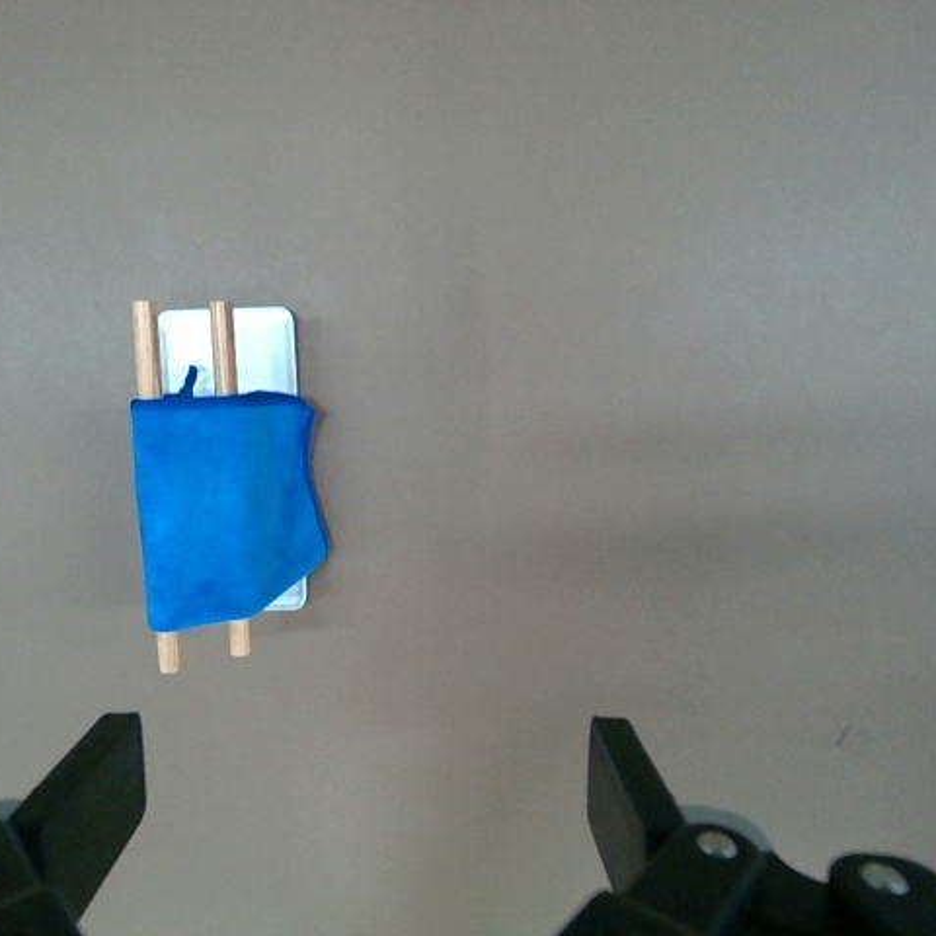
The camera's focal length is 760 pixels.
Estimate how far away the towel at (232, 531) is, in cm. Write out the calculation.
True span ≈ 14.9 cm
Opposite edges: (220, 396), (240, 619)
Span in pixels = sqrt((240 - 220)^2 + (619 - 396)^2) = 224 px
Depth = focal length * true span / span in pixels = 760 * 14.9 / 224 = 50.6 cm
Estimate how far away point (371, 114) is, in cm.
56.5
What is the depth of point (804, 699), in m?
0.62
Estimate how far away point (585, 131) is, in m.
0.56
